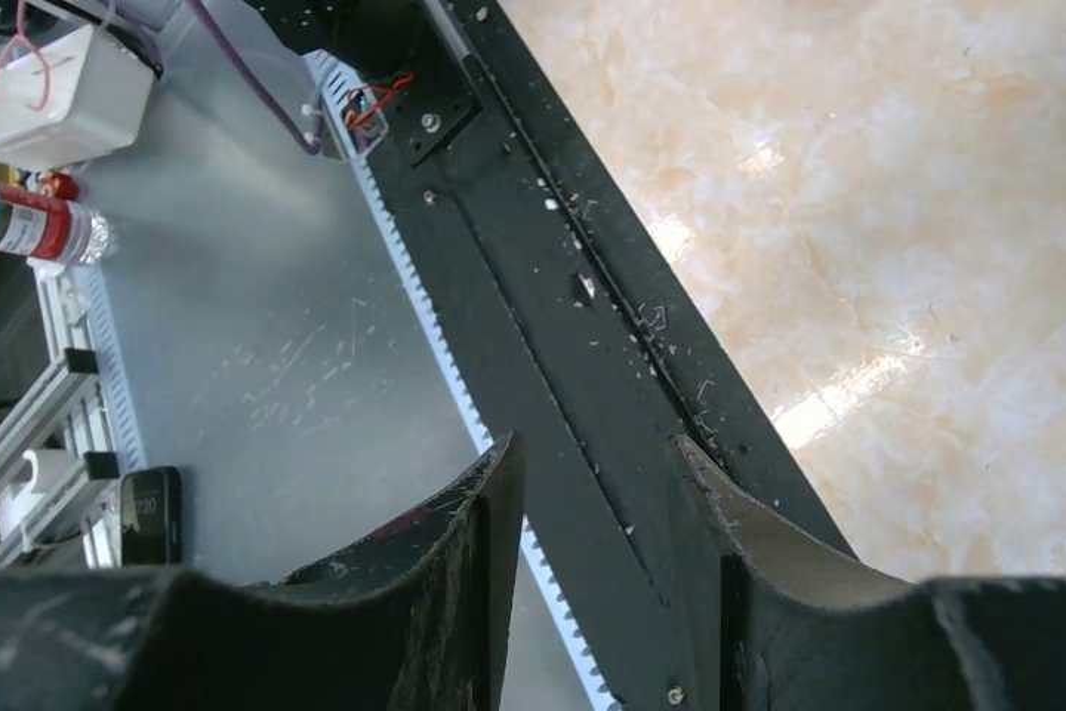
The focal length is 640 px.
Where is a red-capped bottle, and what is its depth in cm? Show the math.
Position in the image: (37, 225)
Edge pixels: (36, 256), (51, 197)
Span in pixels = √((51 - 36)² + (256 - 197)²) = 61 px
Actual span ≈ 5.9 cm
Depth = focal length · actual span / span in pixels = 640 · 5.9 / 61 = 61.9 cm
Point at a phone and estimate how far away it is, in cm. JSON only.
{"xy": [151, 485], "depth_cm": 54.8}
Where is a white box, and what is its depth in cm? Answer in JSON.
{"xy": [86, 125], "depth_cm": 60.4}
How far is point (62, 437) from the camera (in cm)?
66.9
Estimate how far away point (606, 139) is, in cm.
39.5
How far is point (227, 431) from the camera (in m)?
0.53
